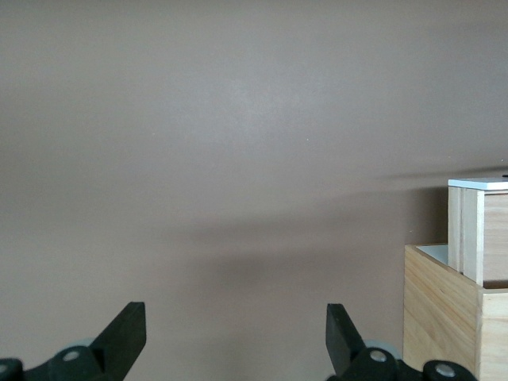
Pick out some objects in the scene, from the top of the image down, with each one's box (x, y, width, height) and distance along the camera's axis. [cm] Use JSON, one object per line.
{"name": "wooden box", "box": [448, 178, 60, 108], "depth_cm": 40.3}
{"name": "wooden box", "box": [403, 245, 105, 136], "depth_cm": 43.8}

